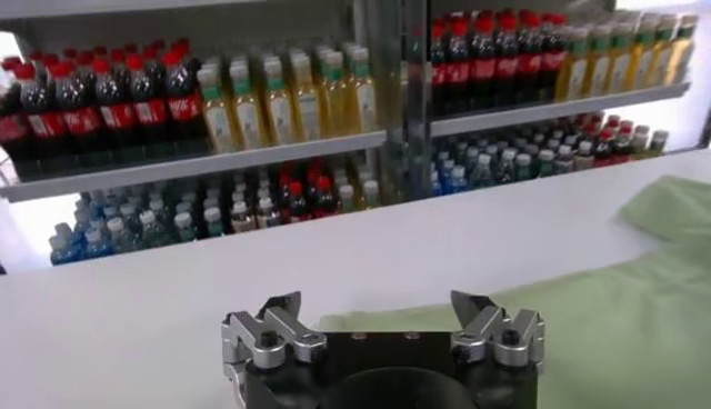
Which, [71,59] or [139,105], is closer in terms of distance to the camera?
[139,105]

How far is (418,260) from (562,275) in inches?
5.02

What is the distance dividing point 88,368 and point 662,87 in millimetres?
1498

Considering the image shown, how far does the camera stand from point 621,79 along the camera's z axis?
1078 mm

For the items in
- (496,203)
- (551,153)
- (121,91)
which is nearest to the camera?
(496,203)

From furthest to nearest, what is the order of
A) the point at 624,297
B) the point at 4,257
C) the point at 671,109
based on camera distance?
the point at 671,109 → the point at 4,257 → the point at 624,297

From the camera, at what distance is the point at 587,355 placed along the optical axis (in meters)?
0.250

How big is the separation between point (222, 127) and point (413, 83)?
45.8 centimetres

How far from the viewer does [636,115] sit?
176.4 cm

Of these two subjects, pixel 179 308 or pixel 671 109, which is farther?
pixel 671 109

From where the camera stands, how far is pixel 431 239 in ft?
1.264

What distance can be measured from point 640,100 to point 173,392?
1405 millimetres

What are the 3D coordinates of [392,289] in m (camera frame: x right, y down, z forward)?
(0.033, 0.069, 0.323)

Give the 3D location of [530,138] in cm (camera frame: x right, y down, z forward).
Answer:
(60.0, -24.7, 125.2)

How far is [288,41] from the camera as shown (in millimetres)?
1125

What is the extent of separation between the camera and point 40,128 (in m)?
0.787

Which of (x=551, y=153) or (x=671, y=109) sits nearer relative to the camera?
(x=551, y=153)

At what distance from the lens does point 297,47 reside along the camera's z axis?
1048mm

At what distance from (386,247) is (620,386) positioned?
21.5cm

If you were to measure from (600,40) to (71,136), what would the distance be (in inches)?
53.94

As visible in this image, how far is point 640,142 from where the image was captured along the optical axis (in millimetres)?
1175

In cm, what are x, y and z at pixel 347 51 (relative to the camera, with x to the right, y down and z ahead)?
(-2.2, -40.8, 94.1)

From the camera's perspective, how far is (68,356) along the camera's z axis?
28.2cm
